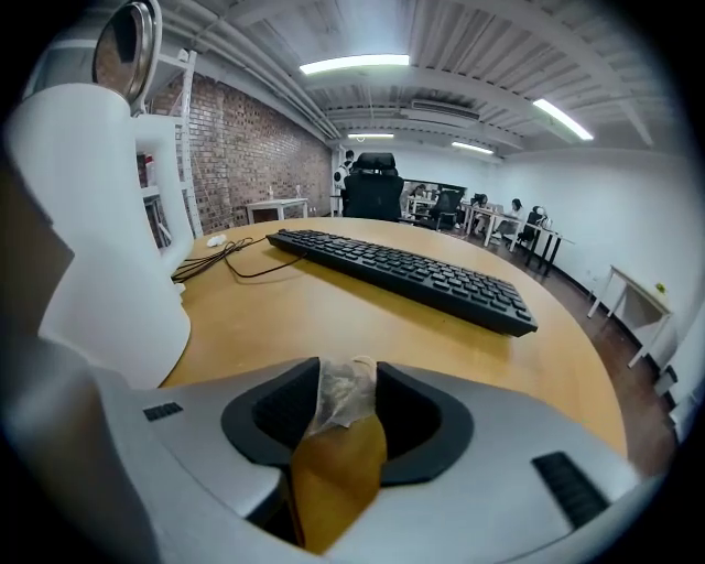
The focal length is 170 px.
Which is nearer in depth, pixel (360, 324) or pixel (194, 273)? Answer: pixel (360, 324)
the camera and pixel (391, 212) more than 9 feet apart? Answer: nope
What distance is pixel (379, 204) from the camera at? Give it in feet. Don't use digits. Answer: five feet
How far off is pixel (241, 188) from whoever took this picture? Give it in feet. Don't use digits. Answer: six feet
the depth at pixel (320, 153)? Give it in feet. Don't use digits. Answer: thirteen feet
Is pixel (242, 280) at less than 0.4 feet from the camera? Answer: nope
